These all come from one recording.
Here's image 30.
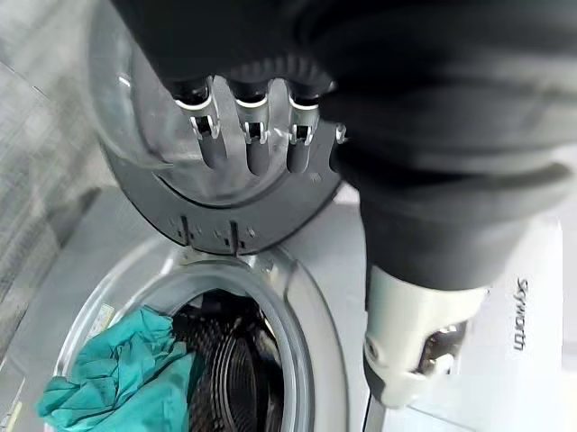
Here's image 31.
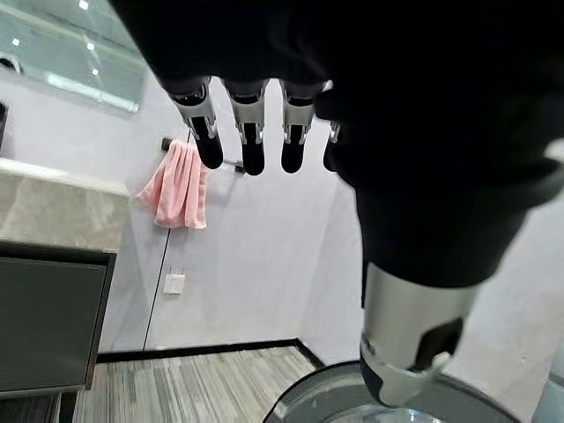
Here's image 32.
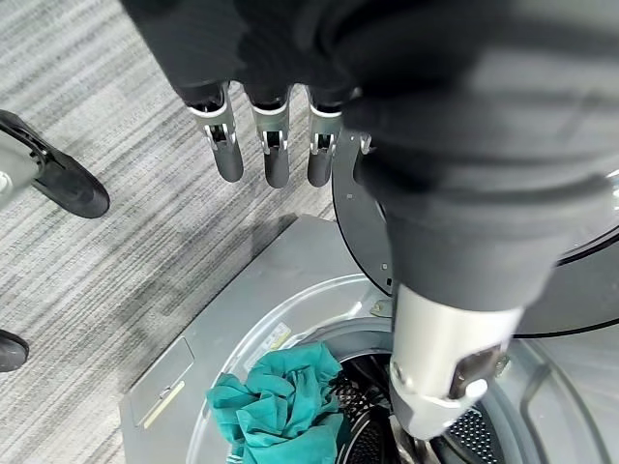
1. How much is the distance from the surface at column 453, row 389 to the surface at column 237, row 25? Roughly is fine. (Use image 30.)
About 33 cm apart.
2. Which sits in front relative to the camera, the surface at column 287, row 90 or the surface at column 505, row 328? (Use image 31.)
The surface at column 287, row 90, by the look of it.
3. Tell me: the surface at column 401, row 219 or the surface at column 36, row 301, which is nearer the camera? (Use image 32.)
The surface at column 401, row 219 is the nearer one.
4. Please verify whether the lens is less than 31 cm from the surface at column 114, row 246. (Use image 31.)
No.
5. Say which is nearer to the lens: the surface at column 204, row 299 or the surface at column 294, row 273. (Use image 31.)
The surface at column 204, row 299 is closest.
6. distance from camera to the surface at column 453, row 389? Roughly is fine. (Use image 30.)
Roughly 27 cm.
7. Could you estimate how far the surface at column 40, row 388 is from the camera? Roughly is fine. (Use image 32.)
53 cm or so.
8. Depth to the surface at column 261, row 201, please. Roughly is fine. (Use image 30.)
Estimated at 35 cm.
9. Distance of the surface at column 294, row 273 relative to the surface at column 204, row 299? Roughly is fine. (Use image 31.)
Estimated: 47 cm.
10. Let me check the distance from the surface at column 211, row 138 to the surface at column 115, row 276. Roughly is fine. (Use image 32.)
It's about 52 cm.
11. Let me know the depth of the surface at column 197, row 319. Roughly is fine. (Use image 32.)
I'd estimate 64 cm.
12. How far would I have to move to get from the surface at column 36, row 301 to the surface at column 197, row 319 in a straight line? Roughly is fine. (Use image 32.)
approx 26 cm
